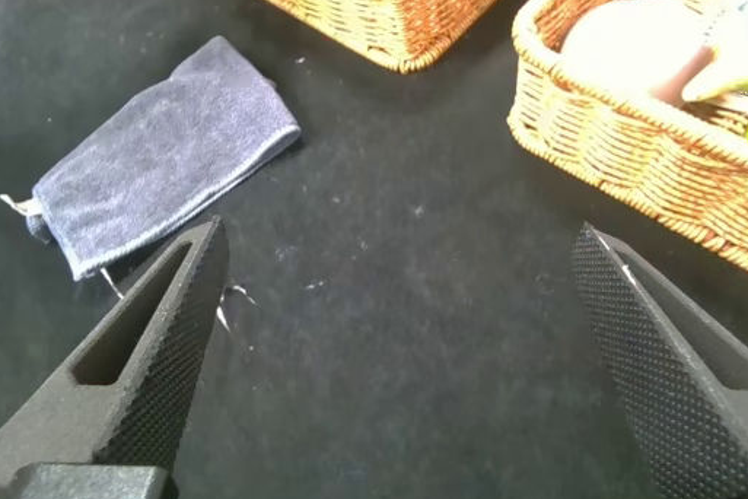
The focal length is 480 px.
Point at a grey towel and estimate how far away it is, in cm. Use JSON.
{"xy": [187, 140], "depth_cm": 31.3}
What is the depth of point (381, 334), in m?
0.250
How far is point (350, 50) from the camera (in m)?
0.340
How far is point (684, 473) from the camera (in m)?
0.077
